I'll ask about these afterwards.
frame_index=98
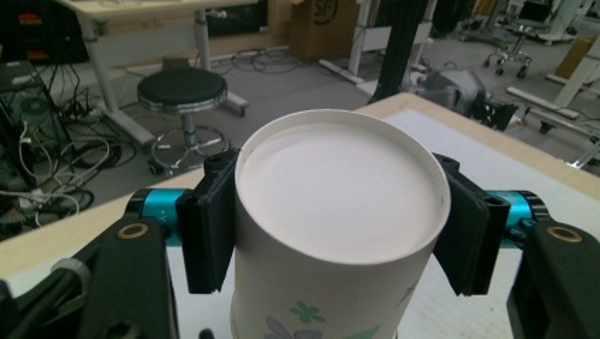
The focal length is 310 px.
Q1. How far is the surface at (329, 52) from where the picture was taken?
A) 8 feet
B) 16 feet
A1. A

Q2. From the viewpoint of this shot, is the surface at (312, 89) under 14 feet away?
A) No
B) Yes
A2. B

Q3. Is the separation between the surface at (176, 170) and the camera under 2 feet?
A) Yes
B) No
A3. B

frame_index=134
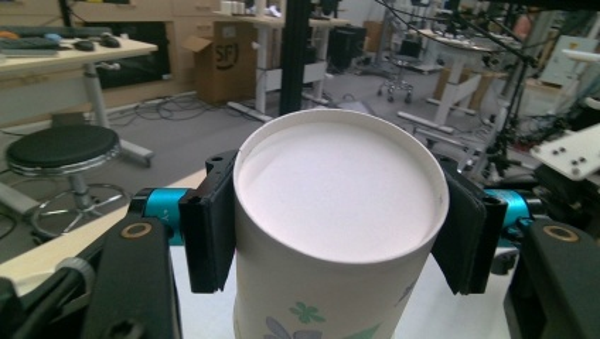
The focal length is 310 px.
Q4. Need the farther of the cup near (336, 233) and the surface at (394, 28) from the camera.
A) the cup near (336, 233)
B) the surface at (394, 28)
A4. B

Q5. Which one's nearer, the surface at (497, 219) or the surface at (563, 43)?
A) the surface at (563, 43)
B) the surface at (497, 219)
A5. B

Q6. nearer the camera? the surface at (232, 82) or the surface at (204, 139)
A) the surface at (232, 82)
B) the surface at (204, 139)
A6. B

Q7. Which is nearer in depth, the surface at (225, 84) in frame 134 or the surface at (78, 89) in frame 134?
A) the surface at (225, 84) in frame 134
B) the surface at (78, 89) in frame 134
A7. B

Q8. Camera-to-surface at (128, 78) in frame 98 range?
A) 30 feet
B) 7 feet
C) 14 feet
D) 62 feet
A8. B

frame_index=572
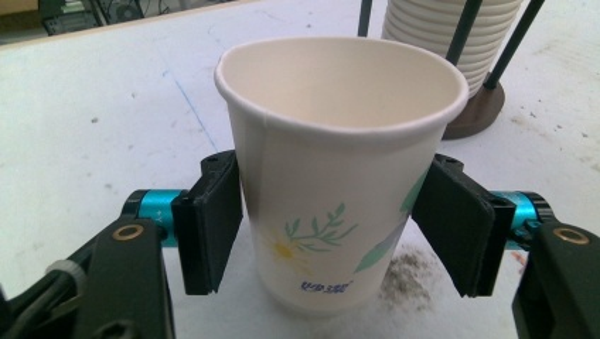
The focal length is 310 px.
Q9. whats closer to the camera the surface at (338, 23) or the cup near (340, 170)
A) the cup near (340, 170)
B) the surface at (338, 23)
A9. A

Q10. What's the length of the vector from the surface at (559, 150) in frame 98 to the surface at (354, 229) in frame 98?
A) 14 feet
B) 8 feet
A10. B

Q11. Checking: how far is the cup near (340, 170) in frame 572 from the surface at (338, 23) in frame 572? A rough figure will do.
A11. 1 foot

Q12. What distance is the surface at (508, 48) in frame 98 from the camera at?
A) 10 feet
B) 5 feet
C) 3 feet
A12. A

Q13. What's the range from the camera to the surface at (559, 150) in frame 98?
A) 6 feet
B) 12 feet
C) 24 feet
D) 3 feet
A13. A

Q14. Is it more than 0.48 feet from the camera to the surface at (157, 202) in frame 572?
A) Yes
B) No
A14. B

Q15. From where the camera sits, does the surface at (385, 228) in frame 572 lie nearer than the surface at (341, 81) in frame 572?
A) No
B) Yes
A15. B

